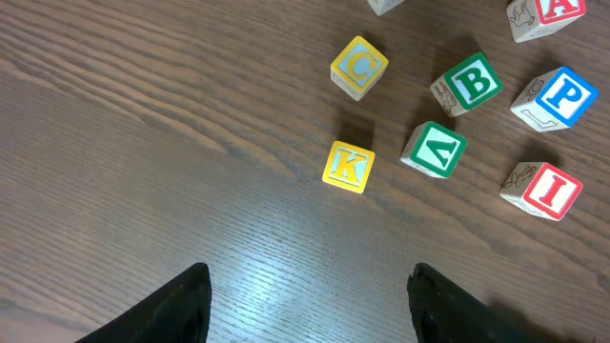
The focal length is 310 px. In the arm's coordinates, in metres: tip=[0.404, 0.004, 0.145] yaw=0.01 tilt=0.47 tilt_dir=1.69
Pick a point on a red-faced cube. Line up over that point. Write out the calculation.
Red-faced cube: at (540, 190)
Spot straight below the gripper: (317, 215)
Offset right in the picture: about 0.150 m
Offset up in the picture: about 0.023 m
Picture right, in the arm's axes = (cos(yaw), sin(yaw)) = (cos(0.01), sin(0.01)) = (1.000, 0.010)
Picture up, in the arm's axes = (-sin(yaw), cos(yaw)) = (-0.010, 1.000)
Move = offset right * picture right + offset up * picture up = 0.150 * (1.000, 0.010) + 0.023 * (-0.010, 1.000) = (0.150, 0.025) m
Goal = tip + move = (0.404, 0.004) + (0.150, 0.025) = (0.554, 0.029) m
Distance to move = sqrt(0.150^2 + 0.025^2) = 0.152 m
Already lined up (within 0.02 m)? 0.152 >= 0.02, so no
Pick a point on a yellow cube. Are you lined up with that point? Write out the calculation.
Yellow cube: at (350, 158)
Spot straight below the gripper: (317, 215)
Offset right in the picture: about 0.023 m
Offset up in the picture: about 0.044 m
Picture right, in the arm's axes = (cos(yaw), sin(yaw)) = (cos(0.01), sin(0.01)) = (1.000, 0.010)
Picture up, in the arm's axes = (-sin(yaw), cos(yaw)) = (-0.010, 1.000)
Move = offset right * picture right + offset up * picture up = 0.023 * (1.000, 0.010) + 0.044 * (-0.010, 1.000) = (0.023, 0.044) m
Goal = tip + move = (0.404, 0.004) + (0.023, 0.044) = (0.427, 0.048) m
Distance to move = sqrt(0.023^2 + 0.044^2) = 0.050 m
Lined up (within 0.02 m)? 0.050 >= 0.02, so no
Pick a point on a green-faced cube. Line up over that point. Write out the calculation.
Green-faced cube: at (469, 85)
Spot straight below the gripper: (317, 215)
Offset right in the picture: about 0.103 m
Offset up in the picture: about 0.093 m
Picture right, in the arm's axes = (cos(yaw), sin(yaw)) = (cos(0.01), sin(0.01)) = (1.000, 0.010)
Picture up, in the arm's axes = (-sin(yaw), cos(yaw)) = (-0.010, 1.000)
Move = offset right * picture right + offset up * picture up = 0.103 * (1.000, 0.010) + 0.093 * (-0.010, 1.000) = (0.102, 0.094) m
Goal = tip + move = (0.404, 0.004) + (0.102, 0.094) = (0.506, 0.098) m
Distance to move = sqrt(0.102^2 + 0.094^2) = 0.139 m
Already lined up (within 0.02 m)? 0.139 >= 0.02, so no
